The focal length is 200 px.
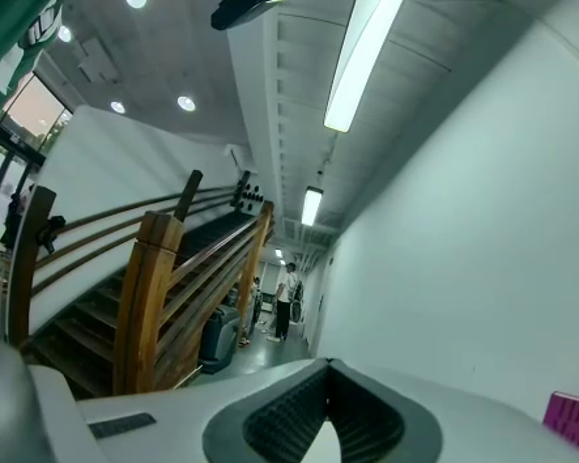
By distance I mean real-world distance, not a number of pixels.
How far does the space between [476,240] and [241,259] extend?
2387mm

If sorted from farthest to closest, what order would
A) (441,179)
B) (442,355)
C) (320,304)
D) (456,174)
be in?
(320,304) → (441,179) → (456,174) → (442,355)

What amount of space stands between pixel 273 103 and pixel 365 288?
170.3cm

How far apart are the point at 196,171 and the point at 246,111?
220.3cm

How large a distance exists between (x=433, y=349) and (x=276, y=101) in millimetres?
1981

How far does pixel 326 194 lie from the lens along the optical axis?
2.839 metres

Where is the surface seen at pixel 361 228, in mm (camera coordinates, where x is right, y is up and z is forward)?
(783, 50, 2070)

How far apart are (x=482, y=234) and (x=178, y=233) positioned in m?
1.308

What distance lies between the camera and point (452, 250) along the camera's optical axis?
0.592m

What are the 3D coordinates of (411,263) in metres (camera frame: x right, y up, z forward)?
(0.627, -0.153, 0.883)

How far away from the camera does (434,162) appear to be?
0.878 m

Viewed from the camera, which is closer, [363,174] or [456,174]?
[456,174]

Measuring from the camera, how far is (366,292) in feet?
4.619

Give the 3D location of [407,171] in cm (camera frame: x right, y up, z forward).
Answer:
(80.7, 45.0, 122.9)

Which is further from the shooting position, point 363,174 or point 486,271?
point 363,174

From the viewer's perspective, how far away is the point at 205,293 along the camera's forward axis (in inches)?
67.06

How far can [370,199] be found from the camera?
6.591 feet

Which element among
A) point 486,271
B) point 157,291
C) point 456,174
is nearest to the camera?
point 486,271

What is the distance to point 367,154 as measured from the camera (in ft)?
6.083

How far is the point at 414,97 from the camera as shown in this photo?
1.124 meters

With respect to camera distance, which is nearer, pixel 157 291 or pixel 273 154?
pixel 157 291

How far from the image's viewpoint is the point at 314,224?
138.58 inches

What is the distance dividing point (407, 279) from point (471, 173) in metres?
0.591
